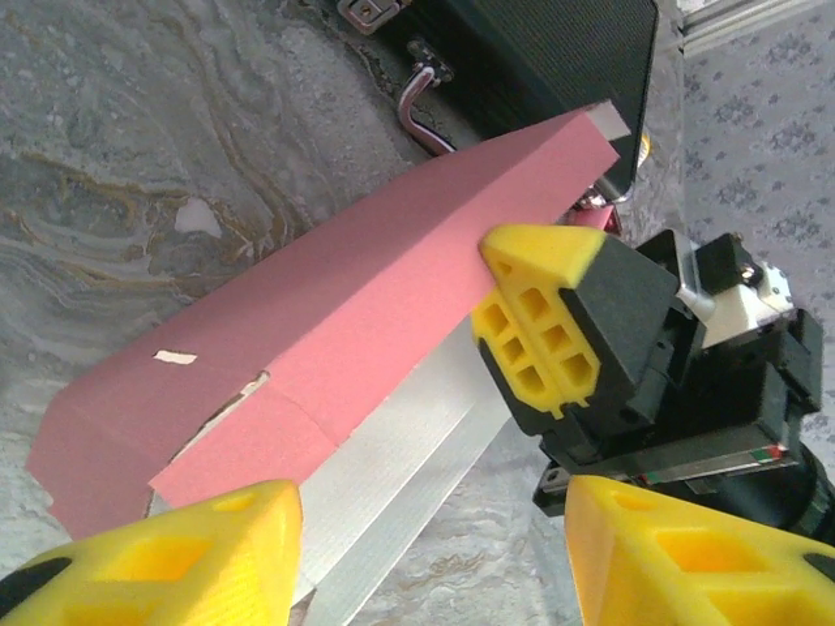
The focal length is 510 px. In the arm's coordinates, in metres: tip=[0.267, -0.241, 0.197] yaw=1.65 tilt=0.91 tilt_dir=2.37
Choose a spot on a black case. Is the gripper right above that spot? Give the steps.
Black case: pixel (531, 61)
Going straight down, the gripper lands at: (313, 473)
Offset right in the image ≈ 0.191 m
Offset up in the image ≈ 0.216 m
Image right, in the arm's axes = (cos(yaw), sin(yaw)) = (cos(1.65), sin(1.65)) = (-0.079, 0.997)
Image up, in the arm's axes = (-sin(yaw), cos(yaw)) = (-0.997, -0.079)
Move = offset right × image right + offset up × image up = 0.191 × (-0.079, 0.997) + 0.216 × (-0.997, -0.079) = (-0.230, 0.173) m
Target = tip + move = (0.267, -0.241) + (-0.230, 0.173) = (0.037, -0.068) m
Distance to move = √((-0.230)² + 0.173²) = 0.288 m
Lined up (within 0.02 m)? 0.288 ≥ 0.02, so no
